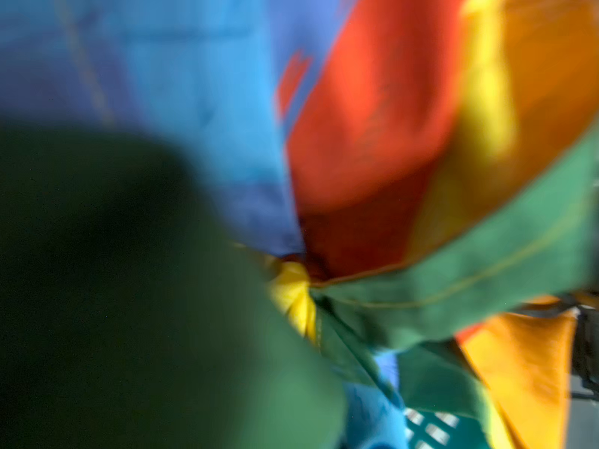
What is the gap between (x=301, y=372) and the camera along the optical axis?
0.05m

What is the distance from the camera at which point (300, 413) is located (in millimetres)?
52

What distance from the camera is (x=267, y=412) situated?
1.89 inches

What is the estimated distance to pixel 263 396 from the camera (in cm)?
4.8

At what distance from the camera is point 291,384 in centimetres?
5.5
